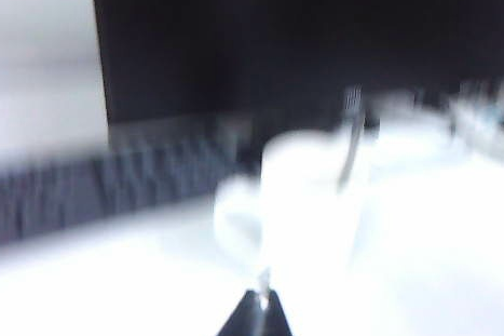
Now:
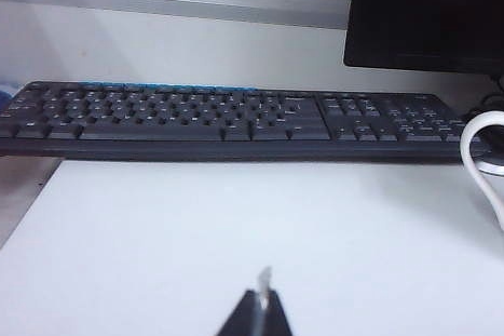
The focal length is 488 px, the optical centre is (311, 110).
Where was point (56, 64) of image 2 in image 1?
out of view
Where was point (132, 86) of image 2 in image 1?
out of view
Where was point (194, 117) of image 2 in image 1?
out of view
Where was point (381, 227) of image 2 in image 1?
[157, 291]
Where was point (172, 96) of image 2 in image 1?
out of view
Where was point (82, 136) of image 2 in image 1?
out of view
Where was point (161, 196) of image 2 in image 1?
out of view
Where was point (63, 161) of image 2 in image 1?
out of view
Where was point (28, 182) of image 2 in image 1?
out of view
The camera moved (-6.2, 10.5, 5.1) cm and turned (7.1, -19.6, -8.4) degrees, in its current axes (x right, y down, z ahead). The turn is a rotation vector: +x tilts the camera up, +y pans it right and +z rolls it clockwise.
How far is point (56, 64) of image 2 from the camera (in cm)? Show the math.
In image 1: out of view, so can't triangulate
Estimated depth ≈ 59.6 cm
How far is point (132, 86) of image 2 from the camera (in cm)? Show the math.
In image 1: out of view, so can't triangulate
Estimated depth ≈ 49.3 cm
